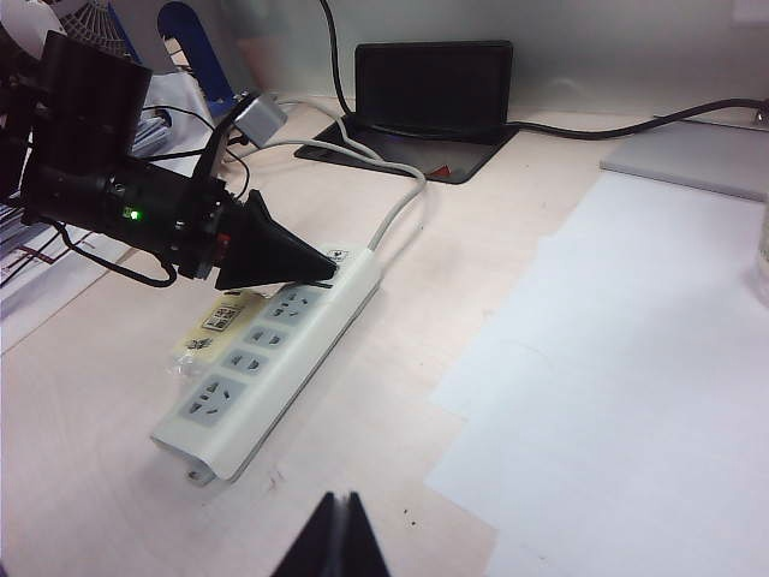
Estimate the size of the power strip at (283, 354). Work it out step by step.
Physical size ≈ 19.6 cm
Endpoints: (189, 461), (373, 253)
Size in pixels = sqrt((373 - 189)^2 + (461 - 253)^2) = 278 px
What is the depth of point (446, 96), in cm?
61.4
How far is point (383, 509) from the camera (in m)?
0.298
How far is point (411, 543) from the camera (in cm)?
28.0
